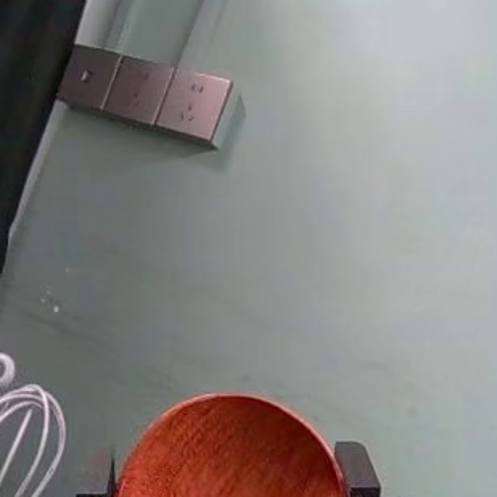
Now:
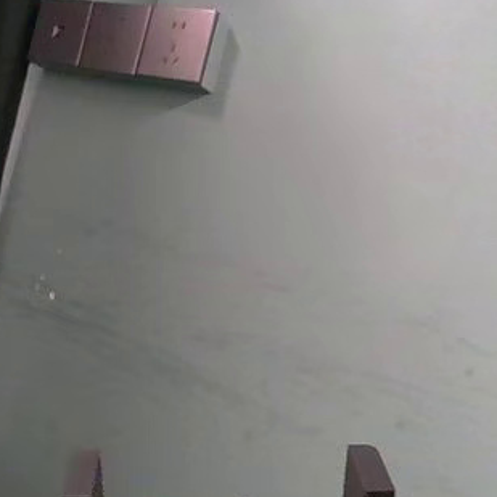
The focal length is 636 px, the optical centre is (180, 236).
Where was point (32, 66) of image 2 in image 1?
[58, 102]
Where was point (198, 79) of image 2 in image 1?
[210, 137]
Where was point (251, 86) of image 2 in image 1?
[253, 148]
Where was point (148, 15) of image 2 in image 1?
[170, 76]
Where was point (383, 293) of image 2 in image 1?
[348, 338]
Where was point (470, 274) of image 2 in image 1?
[420, 330]
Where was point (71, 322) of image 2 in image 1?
[71, 334]
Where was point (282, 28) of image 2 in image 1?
[285, 102]
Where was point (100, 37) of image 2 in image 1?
[125, 88]
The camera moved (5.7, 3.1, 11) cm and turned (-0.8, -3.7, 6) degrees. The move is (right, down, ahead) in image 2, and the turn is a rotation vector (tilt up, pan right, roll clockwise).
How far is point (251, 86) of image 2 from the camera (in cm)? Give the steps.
Match in image 1: (253, 148)
Lens distortion: small
Corrected for the turn = (253, 148) rotated by (0.8, 3.7, -6) degrees = (285, 129)
Disparity in y = 129 - 86 = 43 px
Pixels from centre = 129 - 236 = -107 px
Depth = (focal length * move down - pixels from centre * move ahead) / disparity = (636 * 3.1 - (-107) * 11) / 43 = (1971.6 - (-1177)) / 43 = 3148.6 / 43 = 73.2 cm
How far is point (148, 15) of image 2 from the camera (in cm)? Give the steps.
Match in image 1: (170, 76)
Lens distortion: small
Corrected for the turn = (170, 76) rotated by (0.8, 3.7, -6) degrees = (194, 66)
Disparity in y = 66 - 15 = 51 px
Pixels from centre = 66 - 236 = -170 px
Depth = (focal length * move down - pixels from centre * move ahead) / disparity = (636 * 3.1 - (-170) * 11) / 51 = (1971.6 - (-1870)) / 51 = 3841.6 / 51 = 75.3 cm
